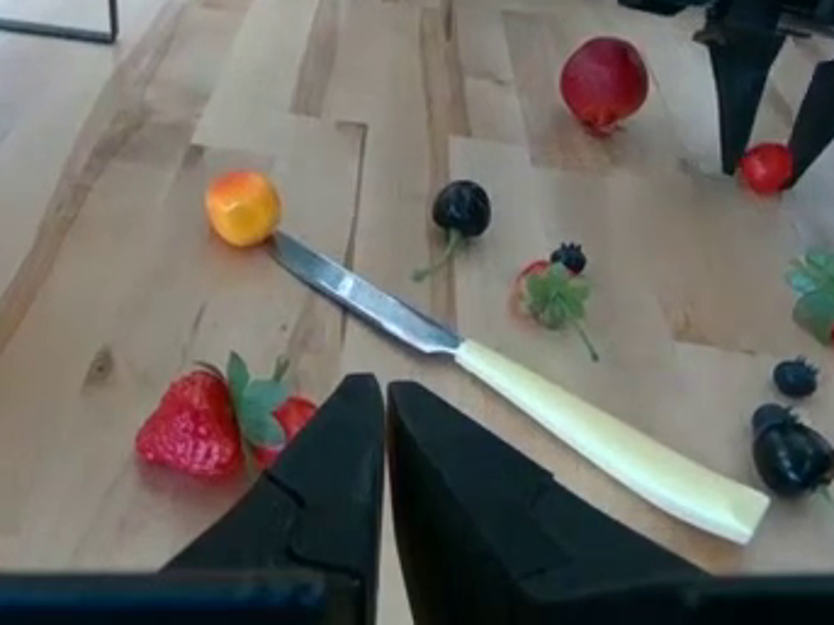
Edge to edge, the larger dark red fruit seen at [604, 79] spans 0.048 metres.
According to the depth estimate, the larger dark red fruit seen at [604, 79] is 0.427 metres from the camera.
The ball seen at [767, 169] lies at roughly 0.402 metres from the camera.
